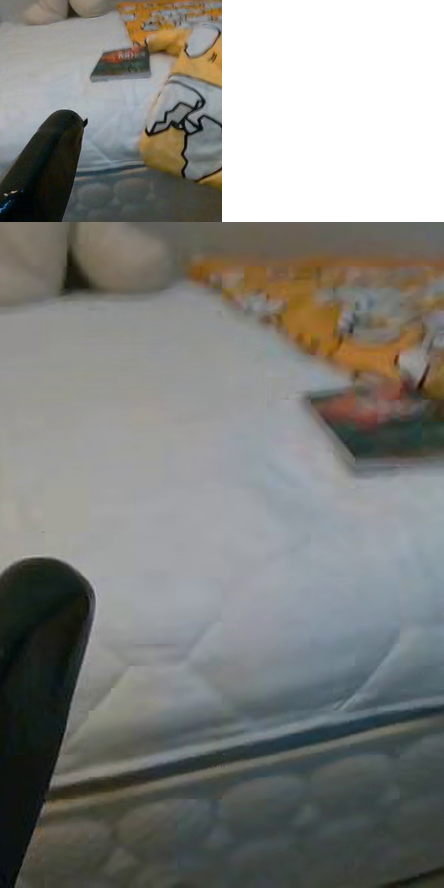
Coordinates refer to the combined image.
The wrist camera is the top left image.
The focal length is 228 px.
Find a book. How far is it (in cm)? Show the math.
Position in the image: (122, 61)
Edges: (96, 64), (149, 60)
Apparent span = √((149 - 96)² + (64 - 60)²) = 53 px
Actual span ≈ 14.0 cm
Depth = focal length × actual span / apparent span = 228 × 14.0 / 53 = 60.2 cm
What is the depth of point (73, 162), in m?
0.085
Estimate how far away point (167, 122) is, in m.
0.401
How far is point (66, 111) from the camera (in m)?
0.097
